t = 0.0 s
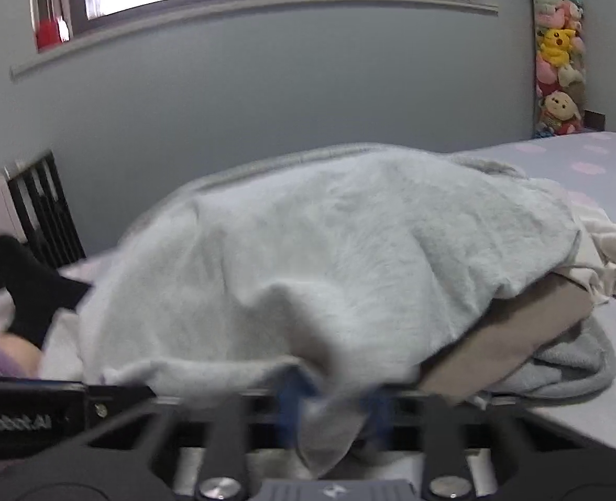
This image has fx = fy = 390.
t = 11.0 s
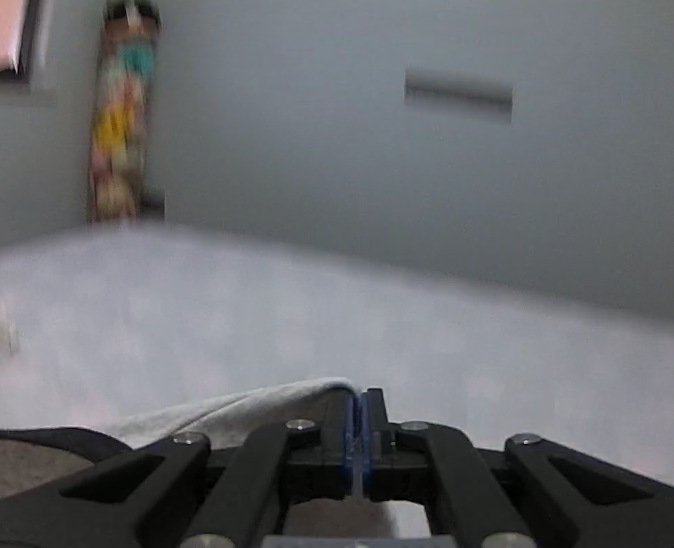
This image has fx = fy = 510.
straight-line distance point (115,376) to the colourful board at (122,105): 178.8 cm
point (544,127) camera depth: 175.8 cm
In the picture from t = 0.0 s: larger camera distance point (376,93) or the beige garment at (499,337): point (376,93)
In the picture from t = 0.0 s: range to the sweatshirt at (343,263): 19.2 cm
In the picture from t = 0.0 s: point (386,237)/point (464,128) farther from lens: point (464,128)
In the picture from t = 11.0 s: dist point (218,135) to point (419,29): 94.9 cm
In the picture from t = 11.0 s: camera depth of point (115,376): 65.3 cm
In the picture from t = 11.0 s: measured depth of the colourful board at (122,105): 206.1 cm
